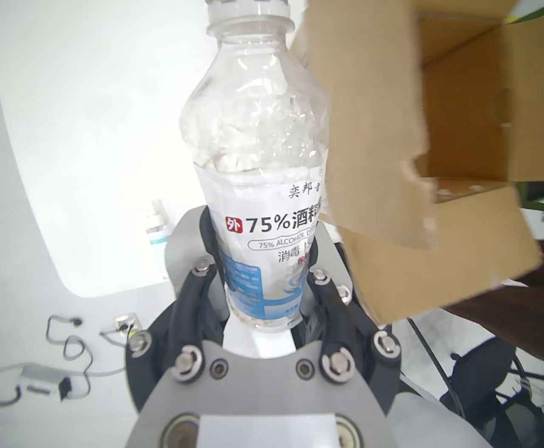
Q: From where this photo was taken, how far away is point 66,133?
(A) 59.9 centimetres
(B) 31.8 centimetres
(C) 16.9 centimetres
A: B
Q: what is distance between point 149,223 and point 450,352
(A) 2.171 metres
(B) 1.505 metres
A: A
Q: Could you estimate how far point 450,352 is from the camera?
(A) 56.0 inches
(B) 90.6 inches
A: A
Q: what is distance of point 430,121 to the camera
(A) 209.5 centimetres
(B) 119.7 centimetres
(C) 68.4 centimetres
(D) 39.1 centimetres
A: D
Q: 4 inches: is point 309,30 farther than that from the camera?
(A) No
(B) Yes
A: B
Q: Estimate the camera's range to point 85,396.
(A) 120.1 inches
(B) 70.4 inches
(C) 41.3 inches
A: C
